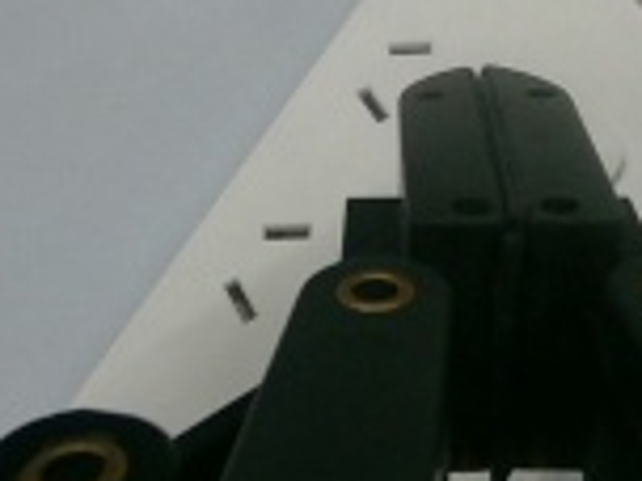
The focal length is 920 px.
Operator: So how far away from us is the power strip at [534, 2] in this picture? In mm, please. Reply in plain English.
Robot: I'd say 173 millimeters.
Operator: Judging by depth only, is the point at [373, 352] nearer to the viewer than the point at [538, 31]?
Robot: yes
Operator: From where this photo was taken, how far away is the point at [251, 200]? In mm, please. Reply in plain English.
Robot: Maybe 164 millimeters.
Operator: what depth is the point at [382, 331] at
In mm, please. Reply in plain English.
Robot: It's about 74 millimeters away.
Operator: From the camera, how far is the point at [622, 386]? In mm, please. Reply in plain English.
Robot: The point at [622, 386] sits about 74 millimeters away.
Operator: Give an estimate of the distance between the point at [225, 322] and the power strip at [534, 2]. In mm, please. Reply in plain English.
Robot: Somewhere around 85 millimeters.
